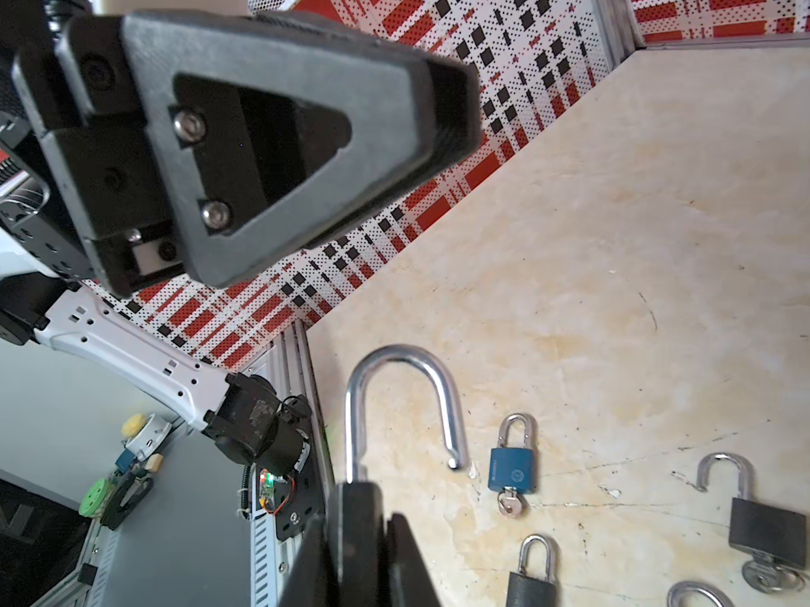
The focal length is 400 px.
A time-of-flight sensor at the camera times light round trips. Which gives the longer round trip: the blue padlock at (510, 462) or the black padlock at (767, 529)?

The blue padlock

With the camera looking straight north, which compass direction, west or east, leads from the blue padlock at (510, 462) toward the black padlock at (767, 529)?

East

Would the lens need a longer focus distance for the blue padlock at (510, 462) than for the black padlock at (767, 529)?

Yes

Asked which side of the black padlock at (767, 529) the blue padlock at (510, 462) is on, which answer would be the truth, left or right?

Left

